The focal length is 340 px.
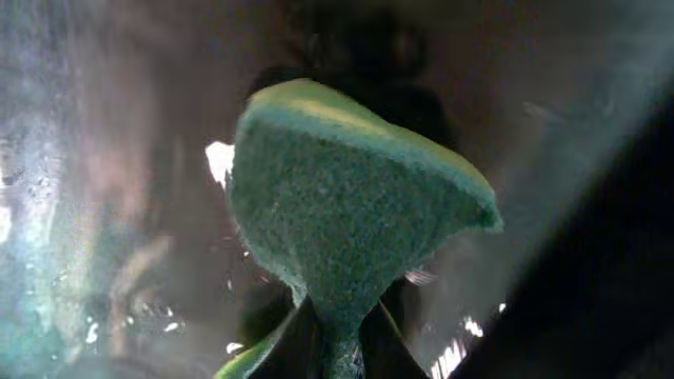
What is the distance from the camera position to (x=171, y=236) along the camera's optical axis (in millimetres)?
112

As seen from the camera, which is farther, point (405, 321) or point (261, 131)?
point (405, 321)

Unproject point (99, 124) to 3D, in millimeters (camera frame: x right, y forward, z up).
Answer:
(-68, 97, 19)

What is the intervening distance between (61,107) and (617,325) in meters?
0.161

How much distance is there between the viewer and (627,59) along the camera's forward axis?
90 millimetres

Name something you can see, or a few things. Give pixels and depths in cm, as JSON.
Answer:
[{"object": "sponge", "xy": [348, 199], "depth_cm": 7.5}]

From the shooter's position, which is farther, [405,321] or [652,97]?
[405,321]

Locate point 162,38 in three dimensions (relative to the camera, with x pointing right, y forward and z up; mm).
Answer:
(-46, 88, 39)

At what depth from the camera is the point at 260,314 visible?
125 mm

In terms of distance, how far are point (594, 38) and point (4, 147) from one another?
167mm

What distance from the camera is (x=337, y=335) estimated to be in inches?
3.17

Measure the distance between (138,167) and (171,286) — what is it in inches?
1.76

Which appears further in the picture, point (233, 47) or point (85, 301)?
point (85, 301)

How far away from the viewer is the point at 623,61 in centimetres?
9.0

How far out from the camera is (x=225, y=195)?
0.106 meters

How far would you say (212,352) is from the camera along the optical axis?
133 millimetres

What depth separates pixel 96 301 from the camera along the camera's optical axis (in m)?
0.123

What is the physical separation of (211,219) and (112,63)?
0.051 metres
